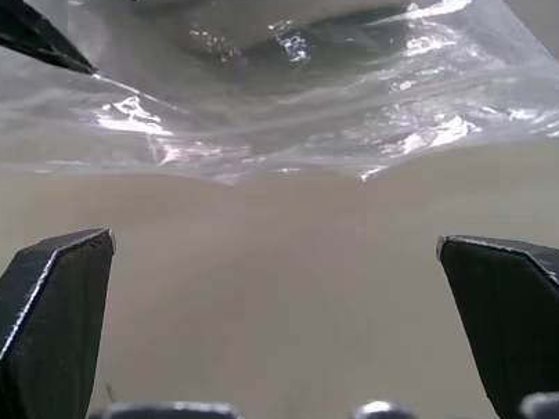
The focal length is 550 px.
(1) How far away from the viewer does point (175, 40) sit?
Solution: 0.264 m.
(2) Quick one: point (22, 400) or point (288, 57), which is farther out from the camera?
Solution: Point (288, 57).
(3) Tell me the distance between the camera and point (480, 22).
Solution: 0.280 m.
(4) the depth at point (197, 51)?
Solution: 0.261 m.
(5) Report the point-to-point distance between point (336, 86) and point (480, 22).
Solution: 0.086 m.
(6) Guess how far point (336, 86) is from the lens.
Solution: 0.254 m.
(7) Work out how far point (140, 46) is from the camera's viewpoint.
Solution: 0.261 m.
